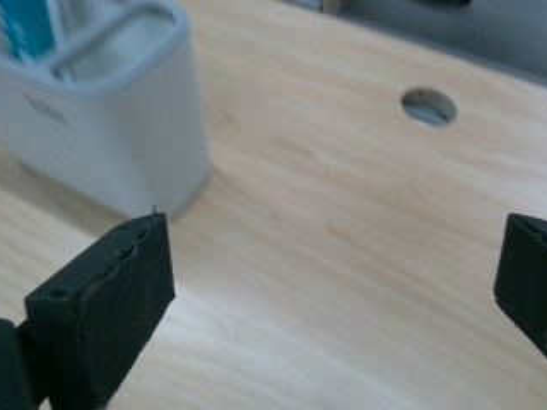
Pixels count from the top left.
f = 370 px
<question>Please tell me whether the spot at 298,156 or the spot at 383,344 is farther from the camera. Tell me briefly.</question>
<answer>Looks like the spot at 298,156.</answer>
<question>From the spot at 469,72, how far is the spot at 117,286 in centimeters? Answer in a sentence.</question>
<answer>It's about 38.1 centimetres.</answer>
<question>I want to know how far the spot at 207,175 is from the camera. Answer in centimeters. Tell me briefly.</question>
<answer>Around 26.6 centimetres.</answer>
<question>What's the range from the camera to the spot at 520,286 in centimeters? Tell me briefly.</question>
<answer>Approximately 7.8 centimetres.</answer>
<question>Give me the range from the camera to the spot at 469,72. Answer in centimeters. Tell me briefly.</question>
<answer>34.7 centimetres.</answer>
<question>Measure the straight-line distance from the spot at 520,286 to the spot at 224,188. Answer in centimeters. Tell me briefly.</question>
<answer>About 21.1 centimetres, straight-line.</answer>
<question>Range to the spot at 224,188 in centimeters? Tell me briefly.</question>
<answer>Roughly 26.7 centimetres from the viewpoint.</answer>
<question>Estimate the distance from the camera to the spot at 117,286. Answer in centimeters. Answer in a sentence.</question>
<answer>The spot at 117,286 sits about 7.0 centimetres away.</answer>
